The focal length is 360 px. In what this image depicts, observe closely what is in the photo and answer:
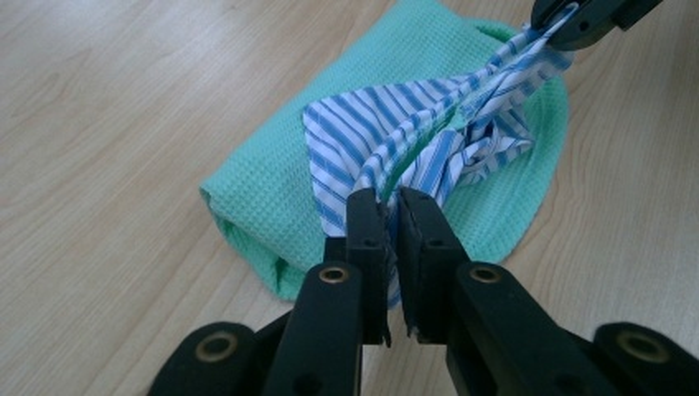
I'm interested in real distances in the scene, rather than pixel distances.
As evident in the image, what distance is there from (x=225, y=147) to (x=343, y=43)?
97 millimetres

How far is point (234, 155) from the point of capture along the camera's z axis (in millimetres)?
148

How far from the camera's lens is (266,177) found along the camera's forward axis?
0.455 feet

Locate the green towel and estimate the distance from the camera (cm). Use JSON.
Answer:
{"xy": [272, 198], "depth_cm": 13.4}

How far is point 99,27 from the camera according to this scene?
0.784 feet

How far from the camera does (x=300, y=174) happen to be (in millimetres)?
140

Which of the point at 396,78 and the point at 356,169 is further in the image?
the point at 396,78

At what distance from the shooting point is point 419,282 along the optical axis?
0.245 ft

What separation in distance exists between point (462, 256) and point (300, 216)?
0.234 feet

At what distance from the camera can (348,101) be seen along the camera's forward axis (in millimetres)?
165

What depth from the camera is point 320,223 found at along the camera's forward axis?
0.13 meters

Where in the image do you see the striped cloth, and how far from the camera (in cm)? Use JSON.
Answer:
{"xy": [412, 132], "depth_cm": 13.7}

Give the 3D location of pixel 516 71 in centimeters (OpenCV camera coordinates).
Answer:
(5.7, -4.3, 12.2)

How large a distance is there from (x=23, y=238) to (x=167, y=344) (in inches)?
3.77

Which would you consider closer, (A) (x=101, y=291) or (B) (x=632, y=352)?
(B) (x=632, y=352)

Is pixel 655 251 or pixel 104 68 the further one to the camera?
pixel 104 68

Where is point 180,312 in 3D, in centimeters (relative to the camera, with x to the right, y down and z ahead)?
(-7.3, 4.9, 15.3)

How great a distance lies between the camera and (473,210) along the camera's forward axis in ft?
0.53

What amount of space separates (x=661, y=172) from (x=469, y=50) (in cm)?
10.9
